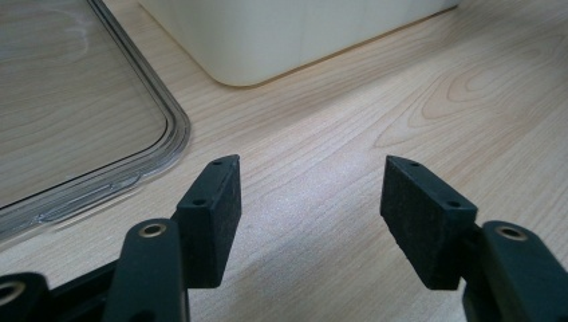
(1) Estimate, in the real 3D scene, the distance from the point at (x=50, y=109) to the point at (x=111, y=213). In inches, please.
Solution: roughly 3.6 in
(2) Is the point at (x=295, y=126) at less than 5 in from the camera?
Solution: no
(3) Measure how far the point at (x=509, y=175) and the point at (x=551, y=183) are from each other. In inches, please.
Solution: Just about 0.8 in.
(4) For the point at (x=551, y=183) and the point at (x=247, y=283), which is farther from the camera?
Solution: The farther one is the point at (x=551, y=183).
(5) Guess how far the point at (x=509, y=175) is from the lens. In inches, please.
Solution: I'd say 6.1 in.
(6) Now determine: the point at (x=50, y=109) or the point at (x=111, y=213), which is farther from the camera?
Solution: Probably the point at (x=50, y=109).
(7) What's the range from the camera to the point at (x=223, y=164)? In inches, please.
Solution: The depth is 3.6 in.
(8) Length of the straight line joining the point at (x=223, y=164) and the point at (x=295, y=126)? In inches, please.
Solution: Around 3.4 in, point to point.
